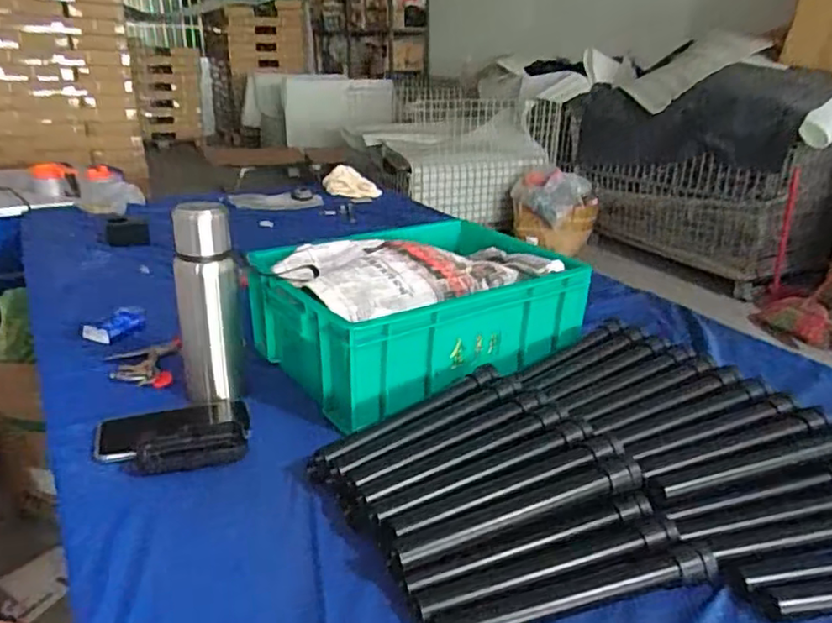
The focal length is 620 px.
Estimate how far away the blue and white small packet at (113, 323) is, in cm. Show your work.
Opposite edges: (83, 338), (144, 310)
Actual span: about 10.2 cm
Span in the image = sqrt((144 - 83)^2 + (338 - 310)^2) = 67 px
Distance = focal length * actual span / span in the image = 620 * 10.2 / 67 = 94.4 cm
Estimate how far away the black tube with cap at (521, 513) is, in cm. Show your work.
Opposite edges: (401, 552), (639, 467)
Actual span: about 22.8 cm
Span in the image = sqrt((639 - 401)^2 + (552 - 467)^2) = 253 px
Distance = focal length * actual span / span in the image = 620 * 22.8 / 253 = 55.9 cm
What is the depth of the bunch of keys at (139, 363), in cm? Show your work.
Opposite edges: (106, 360), (180, 340)
Actual span: about 10.7 cm
Span in the image = sqrt((180 - 106)^2 + (360 - 340)^2) = 77 px
Distance = focal length * actual span / span in the image = 620 * 10.7 / 77 = 86.2 cm
